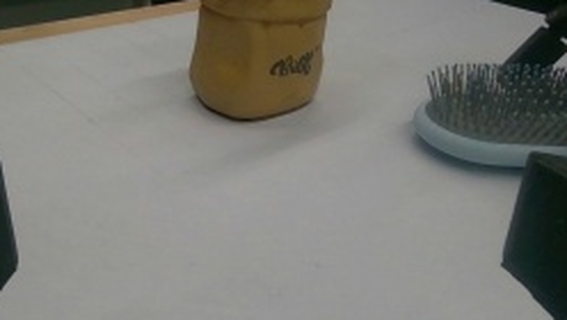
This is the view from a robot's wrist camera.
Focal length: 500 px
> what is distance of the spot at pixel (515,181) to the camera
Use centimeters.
Somewhere near 27.5 cm.
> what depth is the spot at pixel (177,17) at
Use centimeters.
It's roughly 47.7 cm from the lens.
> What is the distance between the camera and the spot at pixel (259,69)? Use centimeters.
The depth is 28.5 cm.
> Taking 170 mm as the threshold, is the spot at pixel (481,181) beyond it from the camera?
yes
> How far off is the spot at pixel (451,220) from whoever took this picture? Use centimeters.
23.8 cm from the camera.
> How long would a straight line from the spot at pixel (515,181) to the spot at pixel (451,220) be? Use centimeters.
Best guess: 6.1 cm.
